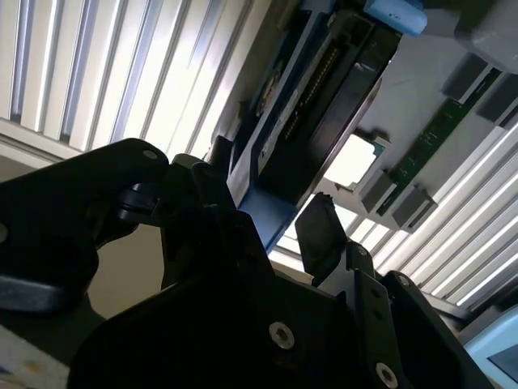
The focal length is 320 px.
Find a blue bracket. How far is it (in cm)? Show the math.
Position in the image: (405, 15)
Opposite edges: (375, 18), (426, 18)
Size in pixels = 426 - 375 = 51 px
Real size: about 1.3 cm
Depth = focal length * real size / size in pixels = 320 * 1.3 / 51 = 8.2 cm
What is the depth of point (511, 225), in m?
0.32
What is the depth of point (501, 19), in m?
0.10
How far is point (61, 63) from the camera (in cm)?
25.6
